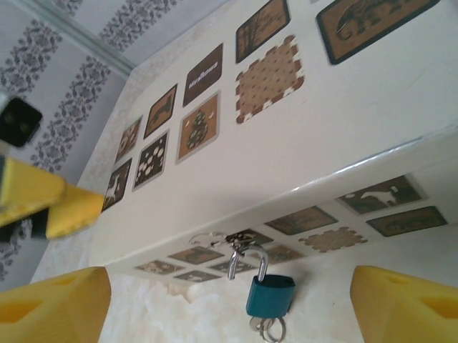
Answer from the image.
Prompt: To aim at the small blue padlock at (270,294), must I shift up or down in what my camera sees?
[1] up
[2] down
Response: [2] down

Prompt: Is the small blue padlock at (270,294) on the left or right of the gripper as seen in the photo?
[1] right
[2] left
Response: [1] right

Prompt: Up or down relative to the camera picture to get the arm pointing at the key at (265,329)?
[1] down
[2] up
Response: [1] down

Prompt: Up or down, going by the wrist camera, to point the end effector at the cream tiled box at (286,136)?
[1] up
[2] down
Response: [1] up

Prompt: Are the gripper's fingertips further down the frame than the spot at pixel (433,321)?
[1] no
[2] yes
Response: [1] no

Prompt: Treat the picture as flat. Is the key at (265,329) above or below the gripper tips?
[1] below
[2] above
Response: [1] below

